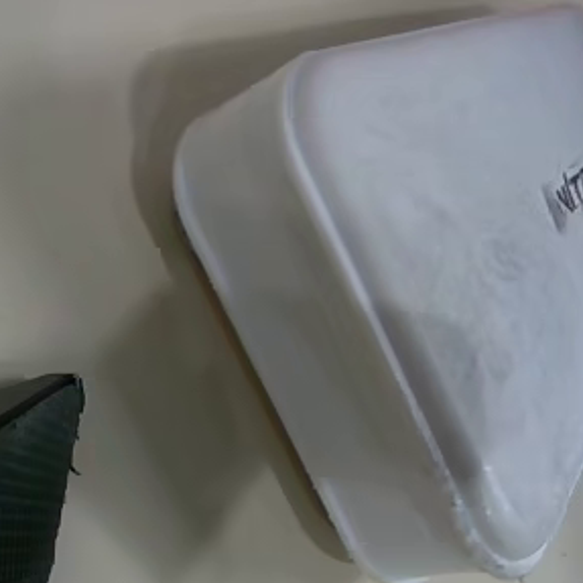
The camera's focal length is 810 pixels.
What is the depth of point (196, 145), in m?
0.119
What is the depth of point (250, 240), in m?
0.114
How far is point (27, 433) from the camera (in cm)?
8.0
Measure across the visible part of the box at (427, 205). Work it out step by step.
Physical span: about 7.7 cm
Edge pixels: (348, 46), (572, 493)
Span in pixels = sqrt((572 - 348)^2 + (493 - 46)^2) = 500 px
